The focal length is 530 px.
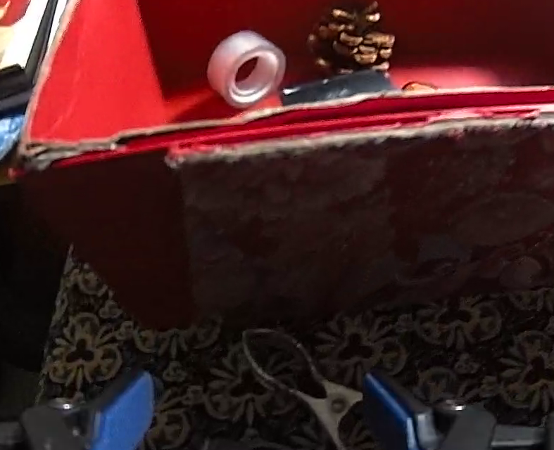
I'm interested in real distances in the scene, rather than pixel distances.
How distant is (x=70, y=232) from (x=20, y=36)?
26.7cm

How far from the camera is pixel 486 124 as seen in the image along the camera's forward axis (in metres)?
0.129

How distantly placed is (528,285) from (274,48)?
185 millimetres

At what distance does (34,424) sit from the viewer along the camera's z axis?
8.5cm

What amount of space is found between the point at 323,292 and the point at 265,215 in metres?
0.064

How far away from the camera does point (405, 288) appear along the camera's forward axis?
217 mm

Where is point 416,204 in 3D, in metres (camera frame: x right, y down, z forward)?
(0.044, -0.007, 0.162)

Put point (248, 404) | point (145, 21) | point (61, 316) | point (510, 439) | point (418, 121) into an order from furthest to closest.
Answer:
point (145, 21)
point (61, 316)
point (248, 404)
point (418, 121)
point (510, 439)

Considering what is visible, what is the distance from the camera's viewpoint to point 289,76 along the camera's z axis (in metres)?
0.311

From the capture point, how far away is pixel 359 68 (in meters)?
0.287

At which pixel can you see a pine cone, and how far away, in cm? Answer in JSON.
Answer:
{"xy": [352, 39], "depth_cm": 27.8}

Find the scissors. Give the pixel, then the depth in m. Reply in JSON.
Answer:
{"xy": [306, 391], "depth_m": 0.219}

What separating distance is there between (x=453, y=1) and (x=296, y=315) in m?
0.214

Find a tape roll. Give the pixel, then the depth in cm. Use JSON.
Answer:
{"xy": [248, 69], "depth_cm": 29.4}

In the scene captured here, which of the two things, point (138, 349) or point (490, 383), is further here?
point (138, 349)

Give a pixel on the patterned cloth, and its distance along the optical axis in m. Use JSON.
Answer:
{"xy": [517, 349], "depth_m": 0.217}

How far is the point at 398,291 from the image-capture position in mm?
219

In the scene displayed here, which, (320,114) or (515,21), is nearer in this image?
(320,114)

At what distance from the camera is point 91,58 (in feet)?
0.656

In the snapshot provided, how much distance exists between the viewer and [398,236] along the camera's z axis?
0.179 m

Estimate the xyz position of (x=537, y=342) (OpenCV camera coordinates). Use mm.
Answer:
(121, 53, 217)
